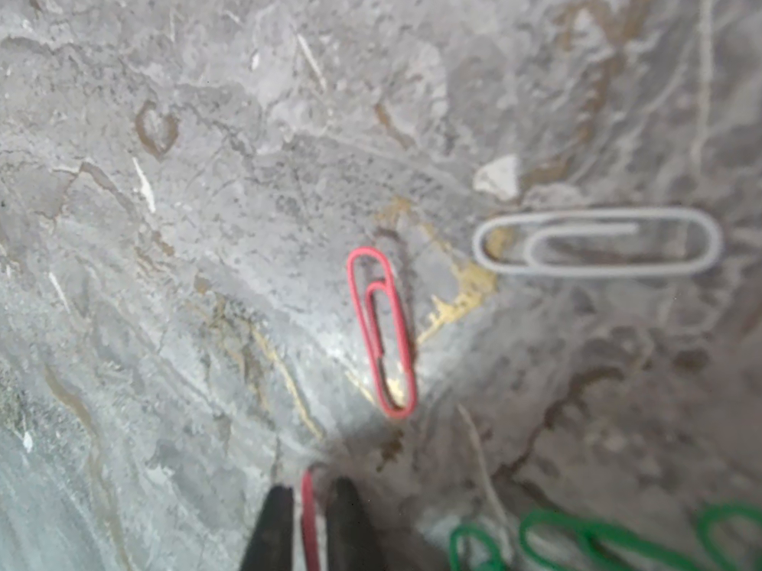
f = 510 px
Which way, left or right, should the pink paperclip at (363, 251) be dragged across the image to reach the silver paperclip at (582, 222)? right
Based on this camera view, which vertical direction (up or down) moves the gripper away from the silver paperclip at (582, 222)? down
Would the fingertips stop short of the pink paperclip at (363, 251) with the gripper advancing 3 centimeters? Answer yes or no. no
As seen in this image, should the gripper go down or up to line up with the pink paperclip at (363, 251)? up
